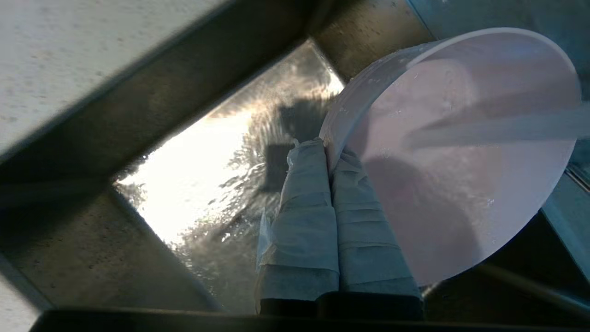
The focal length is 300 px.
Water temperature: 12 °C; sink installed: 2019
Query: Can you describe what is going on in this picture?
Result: A gripper with two wrapped fingers is holding the rim of a pale pink bowl over a metal sink. Water seems to be running into the bowl, and bright light glints off the wet bottom of the sink.
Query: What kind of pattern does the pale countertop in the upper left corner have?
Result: It is speckled with small darker flecks.
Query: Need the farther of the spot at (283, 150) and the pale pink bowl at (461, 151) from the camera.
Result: the spot at (283, 150)
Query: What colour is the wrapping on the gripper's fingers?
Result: The wrapping is a whitish grey.
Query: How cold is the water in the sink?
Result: The water is at 12 °C.
